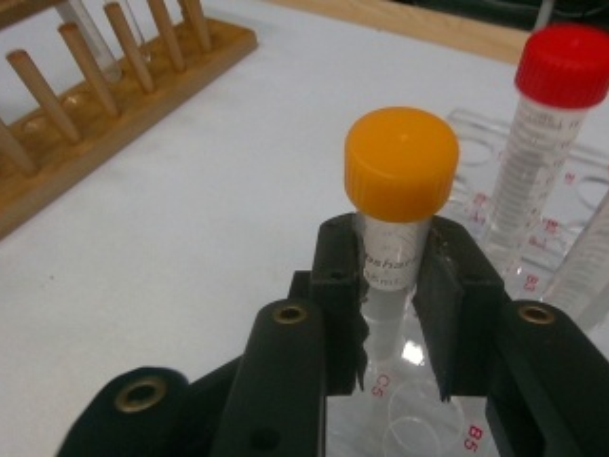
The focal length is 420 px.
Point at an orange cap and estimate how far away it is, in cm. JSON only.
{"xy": [402, 153], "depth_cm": 5.9}
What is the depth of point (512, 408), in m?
0.07
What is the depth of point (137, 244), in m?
0.22
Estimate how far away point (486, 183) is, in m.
0.24
